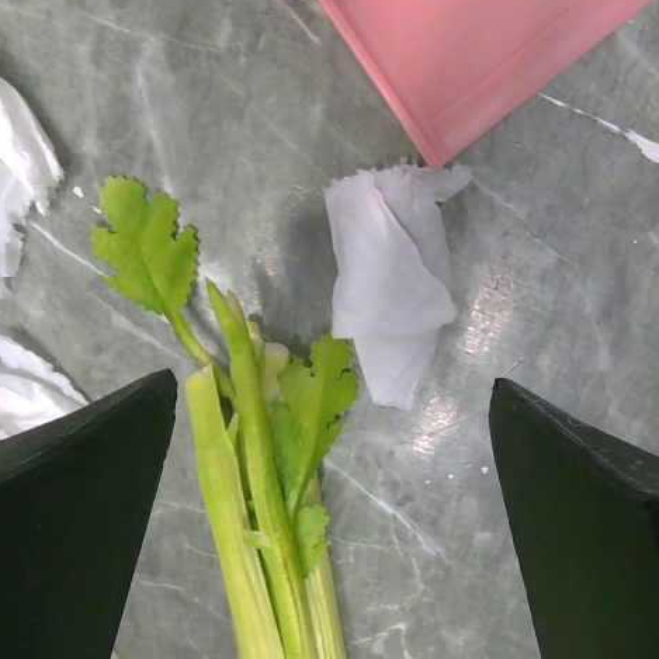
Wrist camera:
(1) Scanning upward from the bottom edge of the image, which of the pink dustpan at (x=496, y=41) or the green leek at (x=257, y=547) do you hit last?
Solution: the pink dustpan
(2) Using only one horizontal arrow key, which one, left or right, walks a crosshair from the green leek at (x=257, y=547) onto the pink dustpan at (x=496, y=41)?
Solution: right
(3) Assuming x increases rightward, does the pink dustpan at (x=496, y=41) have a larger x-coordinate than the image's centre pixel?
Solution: yes
